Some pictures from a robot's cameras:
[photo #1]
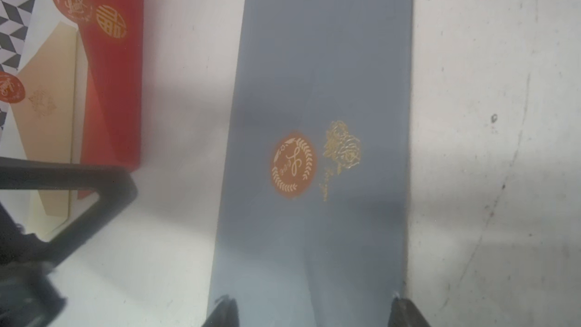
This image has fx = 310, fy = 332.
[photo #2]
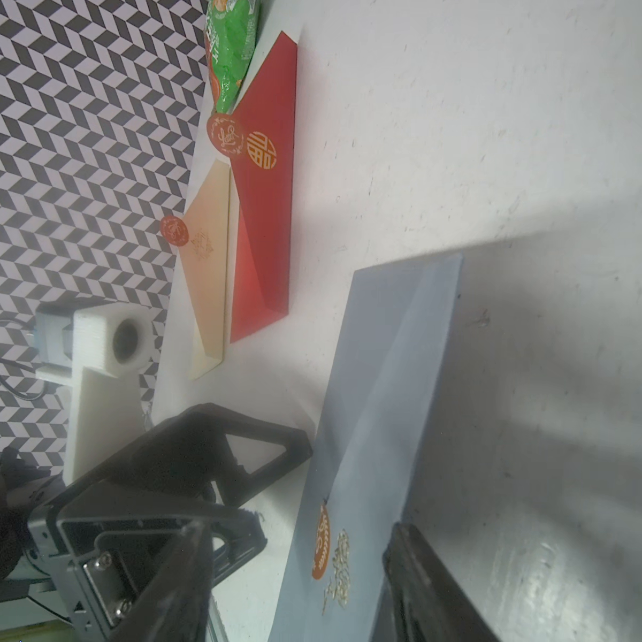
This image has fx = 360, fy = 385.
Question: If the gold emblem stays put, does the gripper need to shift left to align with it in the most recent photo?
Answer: yes

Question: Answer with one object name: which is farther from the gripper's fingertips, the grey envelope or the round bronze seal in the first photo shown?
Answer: round bronze seal

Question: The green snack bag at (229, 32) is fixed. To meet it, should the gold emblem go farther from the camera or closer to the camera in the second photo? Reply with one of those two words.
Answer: farther

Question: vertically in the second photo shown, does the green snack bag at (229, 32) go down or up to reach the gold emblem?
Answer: down

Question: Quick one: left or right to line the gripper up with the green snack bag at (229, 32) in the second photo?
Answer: left

